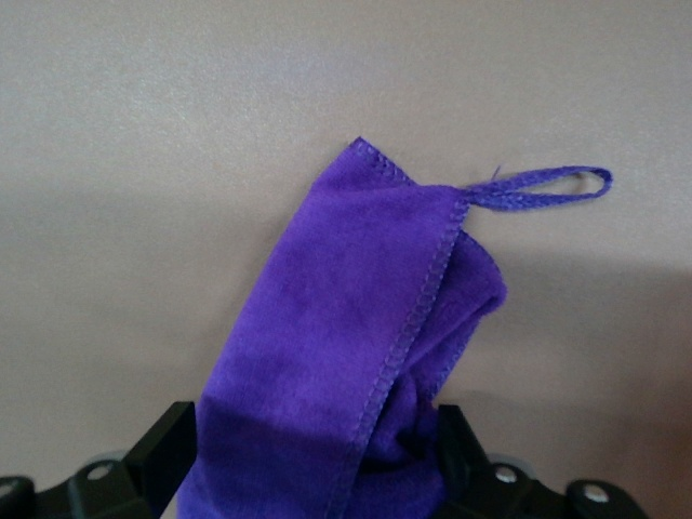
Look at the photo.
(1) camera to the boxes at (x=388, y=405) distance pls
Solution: No boxes in view, so I can't say.
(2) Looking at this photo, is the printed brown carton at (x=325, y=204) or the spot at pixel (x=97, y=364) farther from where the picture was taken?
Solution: This photo doesn't show any printed brown carton.
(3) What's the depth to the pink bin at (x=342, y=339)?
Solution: The camera can't see the pink bin from here.
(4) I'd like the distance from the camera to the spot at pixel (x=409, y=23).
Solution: I'd estimate 14.7 cm.
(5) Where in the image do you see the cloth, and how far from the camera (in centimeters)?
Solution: (x=357, y=357), 14.0 cm
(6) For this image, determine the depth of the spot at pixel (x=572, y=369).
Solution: 16.4 cm or so.
